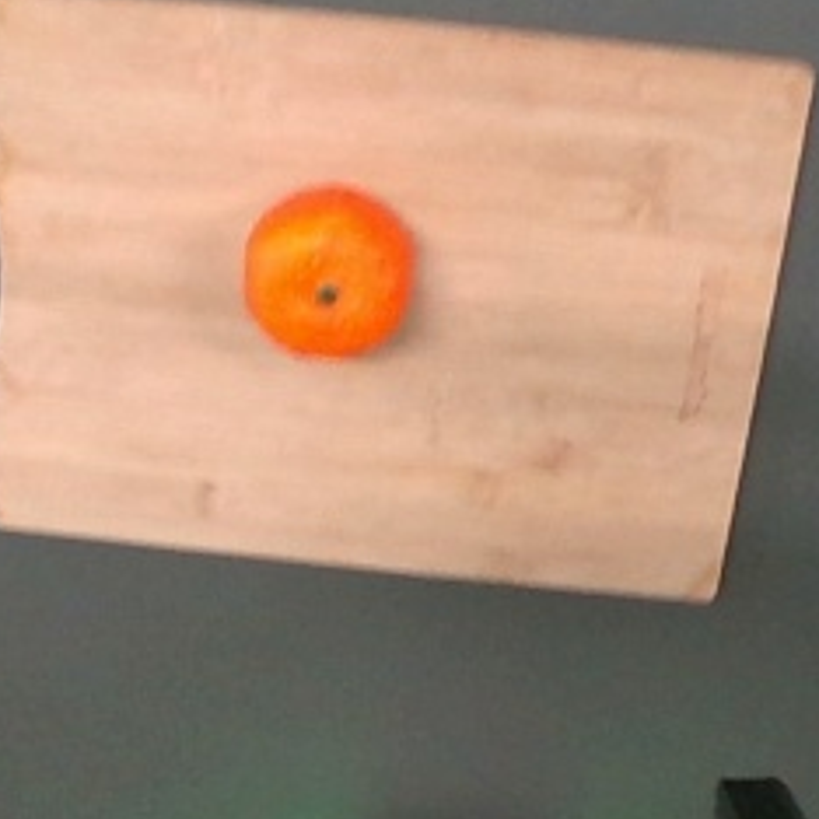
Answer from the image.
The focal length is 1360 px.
The estimated width of the orange at x=327, y=271 is 6.6 cm.
In camera coordinates, the orange at x=327, y=271 has a depth of 51.1 cm.
